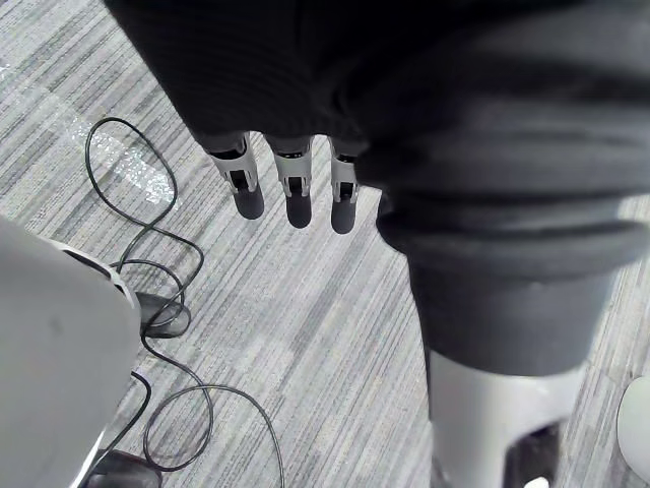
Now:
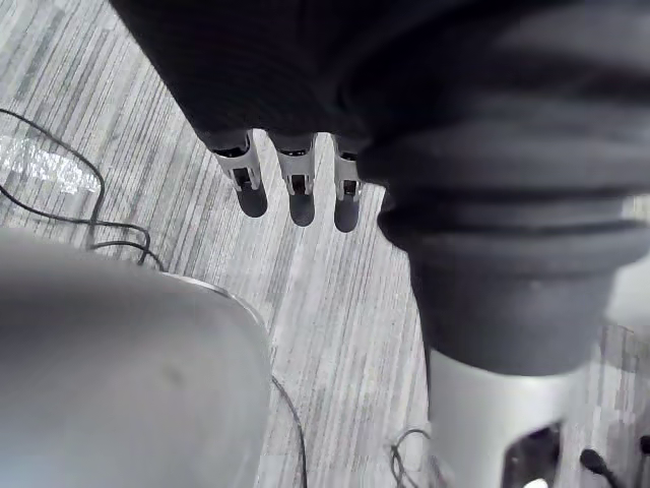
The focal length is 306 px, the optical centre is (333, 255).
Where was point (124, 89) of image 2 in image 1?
hidden
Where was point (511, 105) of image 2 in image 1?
on the gripper
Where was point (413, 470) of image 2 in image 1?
out of view
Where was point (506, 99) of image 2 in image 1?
on the gripper
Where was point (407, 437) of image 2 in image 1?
out of view
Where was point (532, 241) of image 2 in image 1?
on the gripper
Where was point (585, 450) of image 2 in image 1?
out of view
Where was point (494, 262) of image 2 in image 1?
on the gripper
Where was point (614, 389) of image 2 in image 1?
out of view
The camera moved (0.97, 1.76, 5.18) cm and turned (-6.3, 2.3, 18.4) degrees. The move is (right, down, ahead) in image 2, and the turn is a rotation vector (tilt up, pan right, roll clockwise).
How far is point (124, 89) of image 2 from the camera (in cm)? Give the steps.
Match in image 1: hidden, so can't triangulate
Estimated depth: about 52.1 cm
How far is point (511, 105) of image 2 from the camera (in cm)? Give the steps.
Match in image 1: it moves with the camera, so can't triangulate
Estimated depth: about 4.9 cm
